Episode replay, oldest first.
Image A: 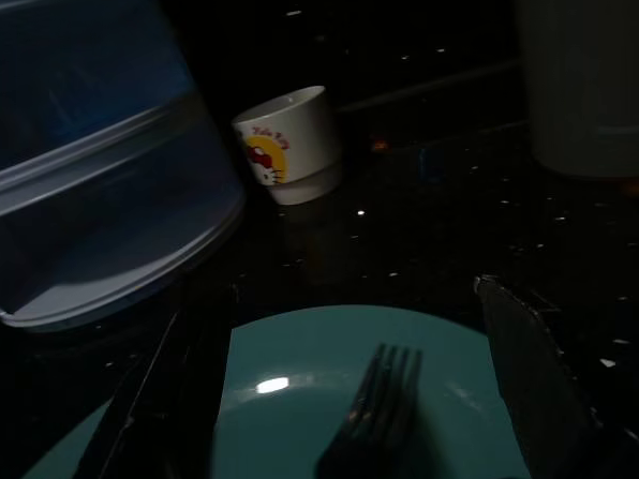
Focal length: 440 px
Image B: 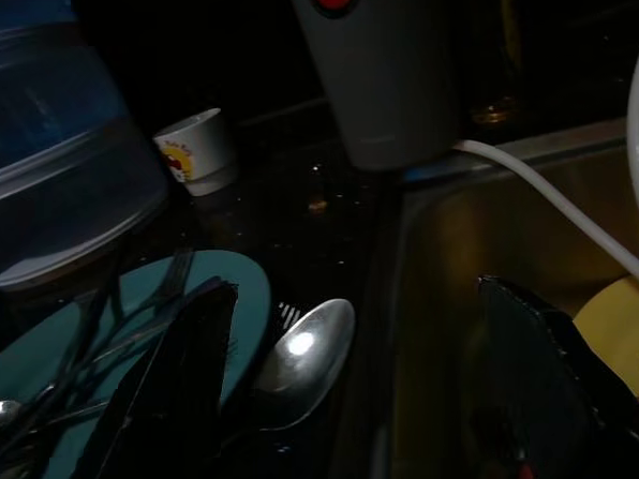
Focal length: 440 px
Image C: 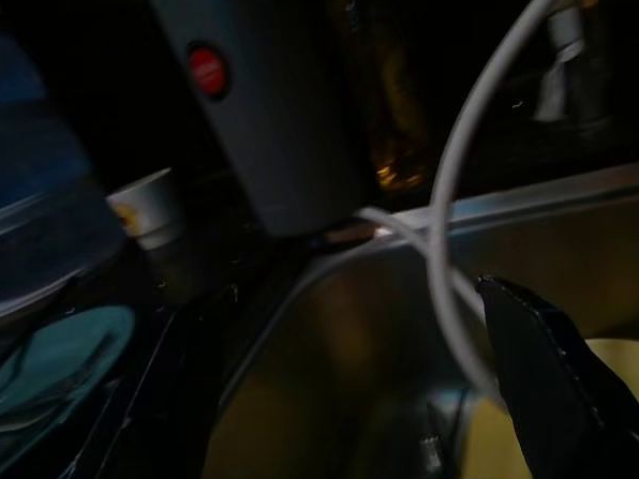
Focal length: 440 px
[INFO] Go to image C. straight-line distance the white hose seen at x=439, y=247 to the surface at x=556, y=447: 156 millimetres
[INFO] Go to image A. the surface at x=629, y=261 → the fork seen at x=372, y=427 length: 138 millimetres
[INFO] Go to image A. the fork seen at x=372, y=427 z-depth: 151 millimetres
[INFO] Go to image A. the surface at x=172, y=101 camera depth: 320 millimetres
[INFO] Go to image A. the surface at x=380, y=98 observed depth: 393 millimetres
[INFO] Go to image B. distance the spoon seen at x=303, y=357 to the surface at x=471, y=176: 273 millimetres
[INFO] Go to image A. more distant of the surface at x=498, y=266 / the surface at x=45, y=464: The surface at x=498, y=266
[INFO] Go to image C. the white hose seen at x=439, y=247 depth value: 224 millimetres
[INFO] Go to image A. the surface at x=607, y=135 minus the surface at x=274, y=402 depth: 61 millimetres
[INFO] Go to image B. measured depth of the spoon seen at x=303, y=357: 189 millimetres
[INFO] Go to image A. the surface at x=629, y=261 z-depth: 190 millimetres
